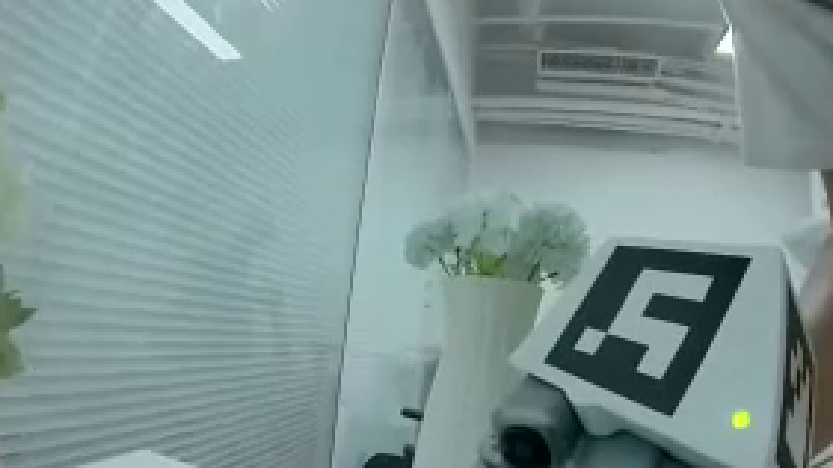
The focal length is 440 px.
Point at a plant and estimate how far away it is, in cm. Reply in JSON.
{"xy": [487, 235], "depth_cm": 29.9}
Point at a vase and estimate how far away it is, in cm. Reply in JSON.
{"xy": [487, 312], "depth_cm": 30.0}
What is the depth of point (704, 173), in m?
3.400
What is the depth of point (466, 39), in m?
2.799
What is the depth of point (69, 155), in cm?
43.5
